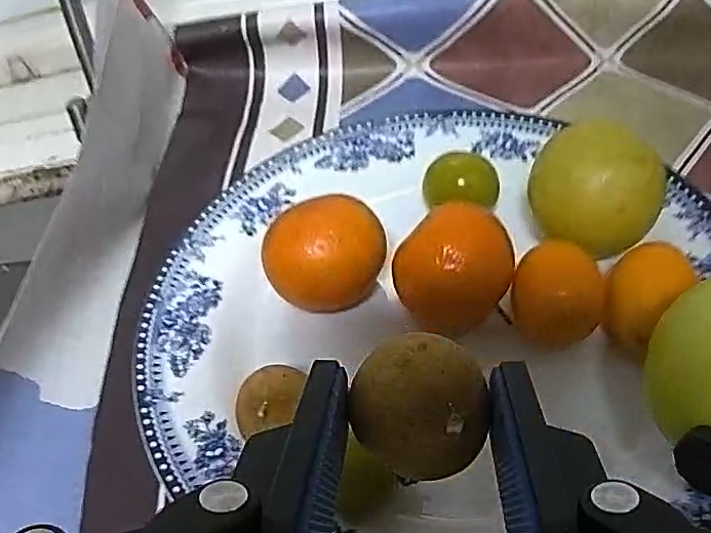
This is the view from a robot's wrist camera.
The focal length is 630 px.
Q1. Suppose a depth sensor read the brownish round fruit at x=416, y=391 as exactly as far away as the yellow-green fruit at x=598, y=177, and the reading for the yellow-green fruit at x=598, y=177 was accurate. Was the reading for the brownish round fruit at x=416, y=391 too low or too high?
A1. too high

Q2. After rotating the photo 90 degrees counterclockwise, is the yellow-green fruit at x=598, y=177 lower or higher than the brownish round fruit at x=416, y=391?
A2. higher

Q3. To focus on the brownish round fruit at x=416, y=391 instead of the small fruit at x=324, y=247, should a photographer set the lens nearer or farther?
A3. nearer

Q4. In Hebrew reading order, which of the yellow-green fruit at x=598, y=177 or the brownish round fruit at x=416, y=391 would be read last?
A4. the brownish round fruit

Q5. Which has less clearance from the photo's top edge, the yellow-green fruit at x=598, y=177 or the brownish round fruit at x=416, y=391?
A5. the yellow-green fruit

Q6. Cutting away the image from the top down, is the yellow-green fruit at x=598, y=177 gone before the brownish round fruit at x=416, y=391?
A6. yes

